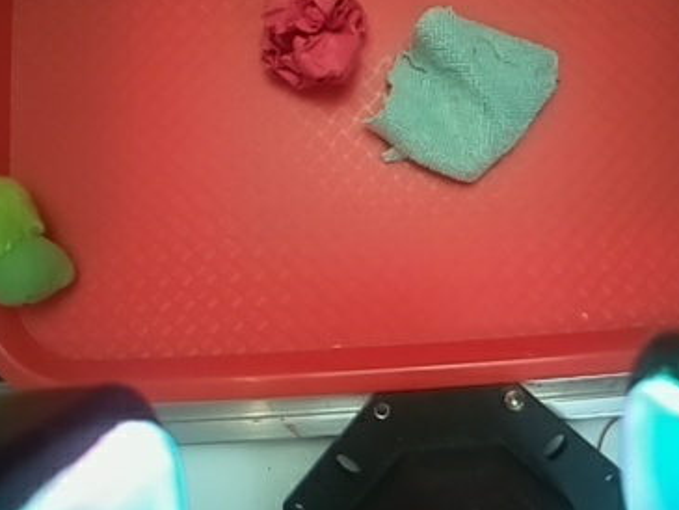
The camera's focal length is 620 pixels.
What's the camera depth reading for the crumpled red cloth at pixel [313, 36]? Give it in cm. 28.6 centimeters.
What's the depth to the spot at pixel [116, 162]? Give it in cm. 31.3 centimeters.
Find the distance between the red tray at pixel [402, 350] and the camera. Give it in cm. 29.4 centimeters.
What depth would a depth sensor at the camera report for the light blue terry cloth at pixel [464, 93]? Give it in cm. 28.8 centimeters.
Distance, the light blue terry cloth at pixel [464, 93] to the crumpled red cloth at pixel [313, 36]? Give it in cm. 7.7 centimeters.
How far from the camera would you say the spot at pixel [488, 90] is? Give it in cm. 28.4 centimeters.
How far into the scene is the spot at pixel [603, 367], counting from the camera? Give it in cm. 27.4 centimeters.
